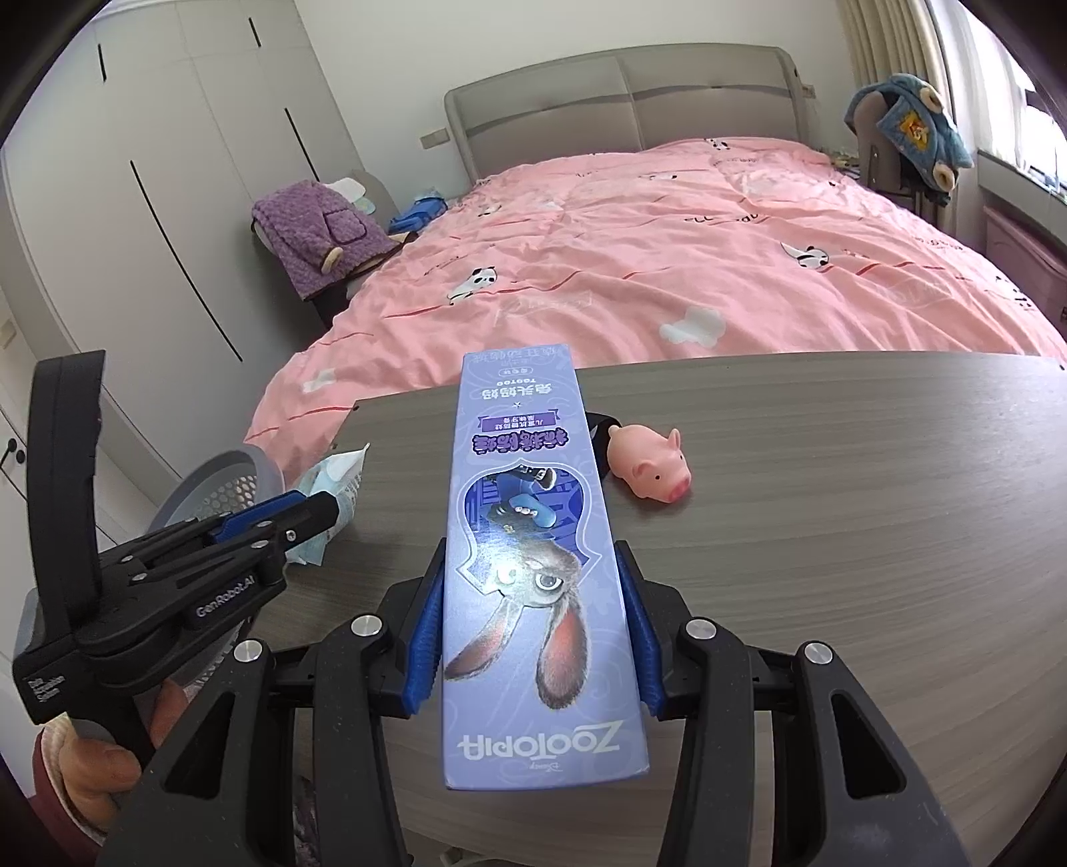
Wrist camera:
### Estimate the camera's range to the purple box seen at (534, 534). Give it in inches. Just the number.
4.1

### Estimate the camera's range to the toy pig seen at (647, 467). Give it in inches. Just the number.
7.8

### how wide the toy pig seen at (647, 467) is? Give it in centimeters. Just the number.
4.4

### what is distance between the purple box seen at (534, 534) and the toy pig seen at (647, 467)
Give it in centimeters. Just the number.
11.1

